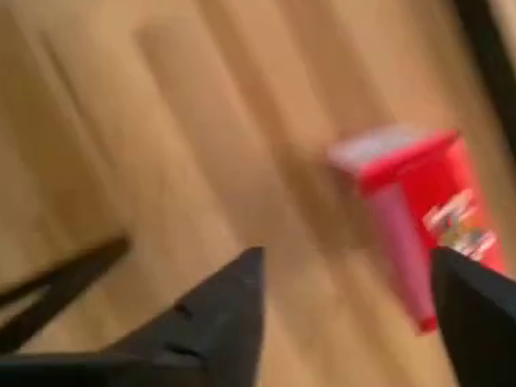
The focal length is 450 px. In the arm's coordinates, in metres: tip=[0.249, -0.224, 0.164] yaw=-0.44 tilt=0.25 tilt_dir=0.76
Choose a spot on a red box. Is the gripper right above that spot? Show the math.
Red box: pixel (409, 168)
Where the gripper would land: (305, 186)
Error right in the picture ≈ 0.028 m
Error up in the picture ≈ 0.020 m
Picture right, in the arm's axes = (cos(yaw), sin(yaw)) = (cos(-0.44), sin(-0.44)) = (0.905, -0.426)
Picture up, in the arm's axes = (-sin(yaw), cos(yaw)) = (0.426, 0.905)
Move = error right × picture right + error up × picture up = 0.028 × (0.905, -0.426) + 0.020 × (0.426, 0.905) = (0.034, 0.006) m
New position = tip + move = (0.249, -0.224) + (0.034, 0.006) = (0.283, -0.218) m
Distance to move = √(0.034² + 0.006²) = 0.035 m
Lined up (within 0.02 m)? 0.035 ≥ 0.02, so no
